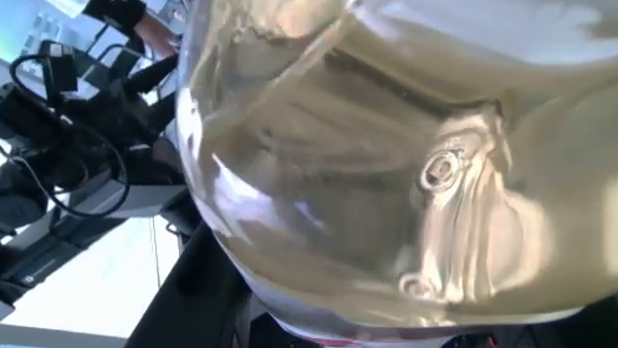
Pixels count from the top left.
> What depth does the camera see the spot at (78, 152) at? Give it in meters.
Maybe 0.482 m.
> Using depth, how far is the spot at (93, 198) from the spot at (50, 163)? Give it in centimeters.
About 6.0 cm apart.
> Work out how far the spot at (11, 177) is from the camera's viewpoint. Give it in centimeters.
Somewhere near 48.3 cm.
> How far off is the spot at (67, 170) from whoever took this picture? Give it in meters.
Estimated at 0.483 m.
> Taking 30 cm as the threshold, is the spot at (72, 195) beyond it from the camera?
Yes
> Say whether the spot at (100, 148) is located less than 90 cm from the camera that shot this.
Yes
